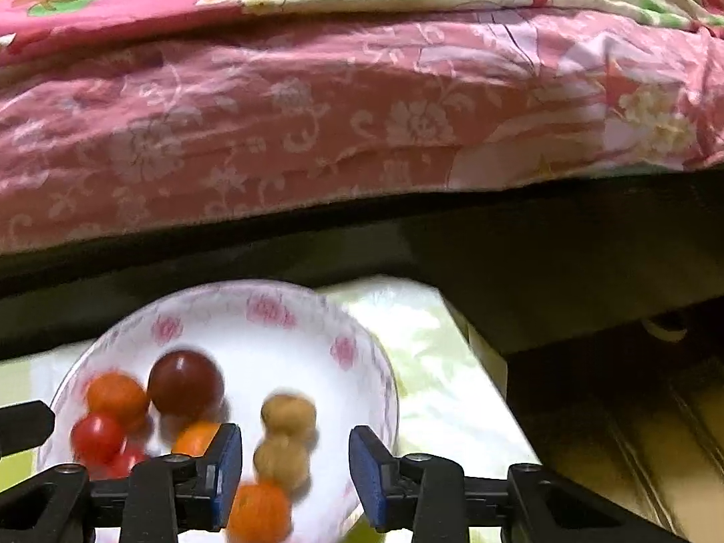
To move the view from the orange tomato at <113, 393> over to the smaller orange fruit at <258, 522>, should the camera pan left or right?
Options: right | left
-> right
Which way does the orange tomato at <113, 393> travel if it's shoved inward, toward the photo's middle, right or left?
Options: right | left
-> right
When pixel columns are numbered from the left, which object has the smaller column index, the brown longan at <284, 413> or the red tomato at <99, 435>?
Options: the red tomato | the brown longan
-> the red tomato
If the image is cropped to the columns between its left edge and the brown longan's center, is the red tomato at <99, 435>'s center inside the crop?
Options: yes | no
-> yes
